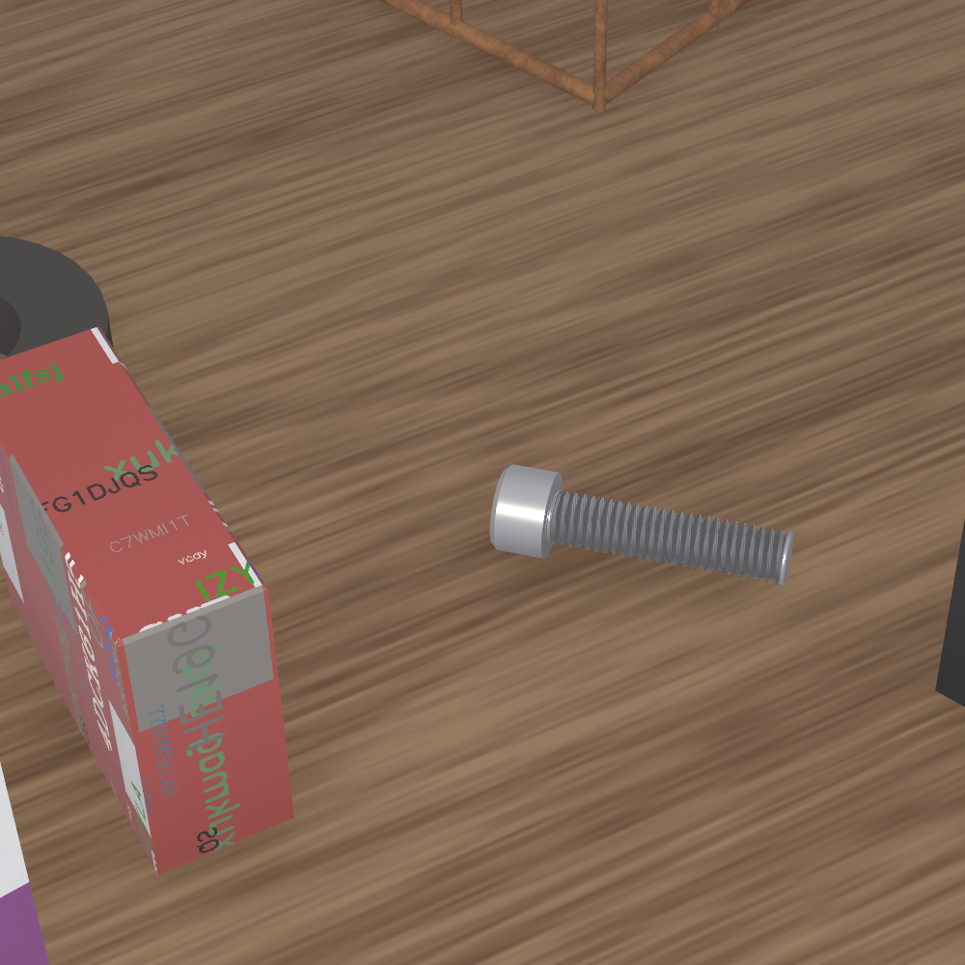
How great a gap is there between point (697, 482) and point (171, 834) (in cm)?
14.9

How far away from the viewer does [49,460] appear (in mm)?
458

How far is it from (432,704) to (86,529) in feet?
0.299

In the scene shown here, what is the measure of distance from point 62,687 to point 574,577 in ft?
0.361

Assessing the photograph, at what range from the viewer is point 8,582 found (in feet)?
1.696

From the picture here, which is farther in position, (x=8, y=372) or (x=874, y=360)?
(x=874, y=360)

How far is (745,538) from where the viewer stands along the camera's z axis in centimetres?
51.5

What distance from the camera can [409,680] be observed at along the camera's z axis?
507 mm

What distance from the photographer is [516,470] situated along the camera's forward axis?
1.719ft

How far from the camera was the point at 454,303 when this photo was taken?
59.1 cm

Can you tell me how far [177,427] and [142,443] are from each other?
10.1 centimetres

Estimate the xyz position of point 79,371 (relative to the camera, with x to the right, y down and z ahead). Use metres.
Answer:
(-0.078, -0.021, 0.476)

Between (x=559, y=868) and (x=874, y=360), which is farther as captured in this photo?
(x=874, y=360)

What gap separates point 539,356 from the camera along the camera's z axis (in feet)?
1.893

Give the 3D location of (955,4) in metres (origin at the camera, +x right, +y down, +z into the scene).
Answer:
(0.130, -0.131, 0.677)

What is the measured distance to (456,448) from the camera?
0.556m

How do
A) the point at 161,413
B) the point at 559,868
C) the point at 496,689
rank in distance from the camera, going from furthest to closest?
the point at 161,413 > the point at 496,689 > the point at 559,868
